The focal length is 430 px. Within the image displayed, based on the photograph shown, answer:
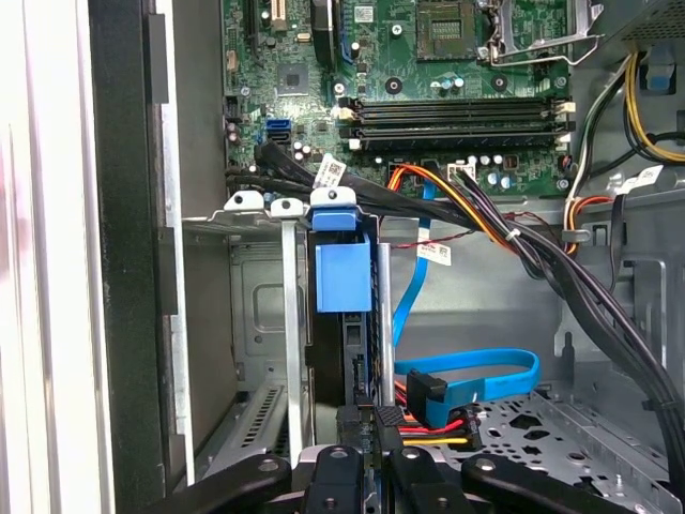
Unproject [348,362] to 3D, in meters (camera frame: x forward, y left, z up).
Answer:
(0.170, -0.003, -0.040)

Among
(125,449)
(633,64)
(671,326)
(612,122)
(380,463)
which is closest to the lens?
(380,463)

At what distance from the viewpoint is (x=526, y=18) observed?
29.8cm

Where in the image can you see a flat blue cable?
[507, 384]

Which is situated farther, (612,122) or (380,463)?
(612,122)

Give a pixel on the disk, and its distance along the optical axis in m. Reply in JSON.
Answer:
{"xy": [343, 278], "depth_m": 0.164}

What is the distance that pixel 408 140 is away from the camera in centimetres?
27.6

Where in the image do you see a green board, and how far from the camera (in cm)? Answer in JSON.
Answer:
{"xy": [428, 65], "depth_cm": 30.0}

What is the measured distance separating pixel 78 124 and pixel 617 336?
1.252 ft

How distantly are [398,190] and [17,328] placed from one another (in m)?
0.309

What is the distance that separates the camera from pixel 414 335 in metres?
0.325

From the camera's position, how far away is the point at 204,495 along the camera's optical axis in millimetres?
94

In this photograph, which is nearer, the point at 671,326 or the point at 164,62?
the point at 164,62

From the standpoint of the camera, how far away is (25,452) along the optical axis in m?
0.329

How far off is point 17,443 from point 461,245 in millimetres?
378

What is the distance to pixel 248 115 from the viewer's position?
0.301 meters

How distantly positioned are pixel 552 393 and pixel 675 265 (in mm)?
147

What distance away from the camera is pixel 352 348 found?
0.558ft

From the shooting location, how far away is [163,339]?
0.500ft

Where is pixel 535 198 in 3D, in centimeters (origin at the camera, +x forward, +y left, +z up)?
(31.0, -14.3, 4.6)
